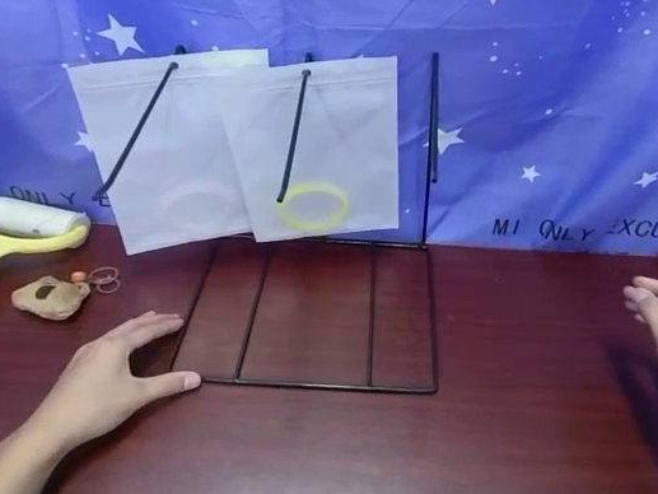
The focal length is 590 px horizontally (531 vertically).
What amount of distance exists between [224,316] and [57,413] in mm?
182

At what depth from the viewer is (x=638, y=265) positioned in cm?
71.7

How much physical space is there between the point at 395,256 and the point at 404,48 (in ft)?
0.971

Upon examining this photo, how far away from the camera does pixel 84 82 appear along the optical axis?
0.497 metres

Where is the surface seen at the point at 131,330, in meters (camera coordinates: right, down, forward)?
(-0.181, 0.084, 0.580)

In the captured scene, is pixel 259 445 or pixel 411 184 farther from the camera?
pixel 411 184

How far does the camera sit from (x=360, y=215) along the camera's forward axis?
0.653 meters

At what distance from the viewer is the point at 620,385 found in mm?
588

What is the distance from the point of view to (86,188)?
28.04 inches

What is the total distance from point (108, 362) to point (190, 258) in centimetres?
19.6

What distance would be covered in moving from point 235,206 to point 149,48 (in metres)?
0.188

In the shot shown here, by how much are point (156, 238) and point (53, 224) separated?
14.3 centimetres

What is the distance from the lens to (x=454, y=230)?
71.7 centimetres

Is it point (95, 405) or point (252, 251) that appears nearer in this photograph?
point (95, 405)

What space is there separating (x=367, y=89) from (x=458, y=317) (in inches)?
11.52

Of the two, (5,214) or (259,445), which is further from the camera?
(5,214)

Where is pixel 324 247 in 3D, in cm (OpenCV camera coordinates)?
(-0.5, 0.1, 72.1)

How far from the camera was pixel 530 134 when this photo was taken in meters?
0.634

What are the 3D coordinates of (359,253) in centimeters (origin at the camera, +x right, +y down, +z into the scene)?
(3.8, 0.8, 72.3)

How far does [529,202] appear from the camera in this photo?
2.266 ft

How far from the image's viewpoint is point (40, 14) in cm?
54.0
